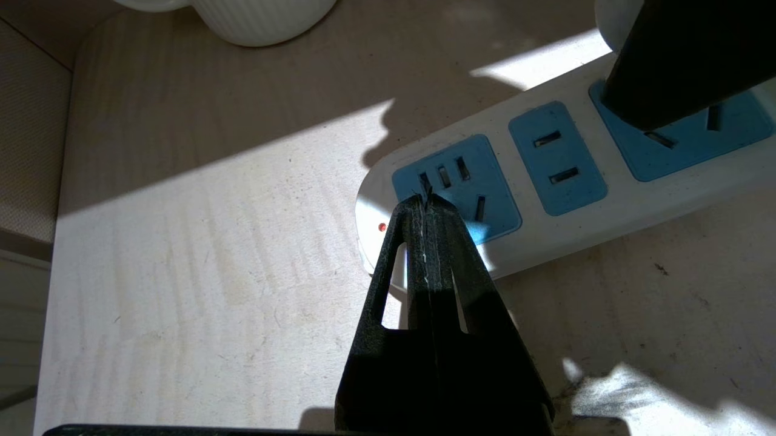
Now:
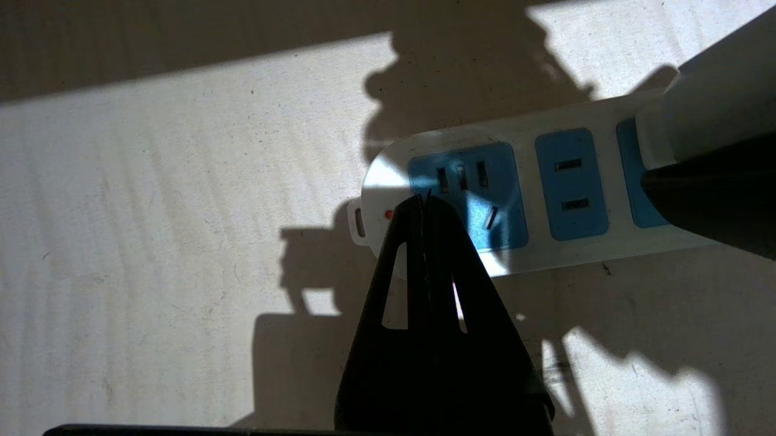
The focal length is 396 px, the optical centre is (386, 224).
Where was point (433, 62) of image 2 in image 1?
[442, 110]
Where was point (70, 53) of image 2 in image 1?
[155, 157]
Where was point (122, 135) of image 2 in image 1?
[186, 211]
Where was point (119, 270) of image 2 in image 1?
[174, 326]
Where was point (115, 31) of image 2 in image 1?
[188, 135]
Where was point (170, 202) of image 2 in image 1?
[221, 260]
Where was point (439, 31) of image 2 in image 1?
[444, 86]
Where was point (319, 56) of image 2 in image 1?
[344, 124]
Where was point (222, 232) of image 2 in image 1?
[264, 280]
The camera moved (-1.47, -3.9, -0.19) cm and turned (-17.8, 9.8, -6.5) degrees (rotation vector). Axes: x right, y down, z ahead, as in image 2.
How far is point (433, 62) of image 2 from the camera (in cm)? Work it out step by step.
Same point in image 1: (442, 110)
Lens distortion: small
Corrected for the turn = (442, 110) rotated by (17.8, -9.8, 6.5) degrees = (399, -34)
Shift in y = -34 − 62 = -96 px
Pixels from centre = -34 − 224 = -258 px
Depth = (focal length × move down − pixels from centre × move ahead) / shift = (396 × (-3.9) − (-258) × (-0.19)) / (-96) = (-1544.4 − 49.02) / (-96) = -1593.42 / (-96) = 16.6 cm
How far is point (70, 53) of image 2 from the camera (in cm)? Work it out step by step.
Same point in image 1: (155, 157)
Lens distortion: small
Corrected for the turn = (155, 157) rotated by (17.8, -9.8, 6.5) degrees = (32, -41)
Shift in y = -41 − 53 = -94 px
Pixels from centre = -41 − 224 = -265 px
Depth = (focal length × move down − pixels from centre × move ahead) / shift = (396 × (-3.9) − (-265) × (-0.19)) / (-94) = (-1544.4 − 50.35) / (-94) = -1594.75 / (-94) = 17.0 cm
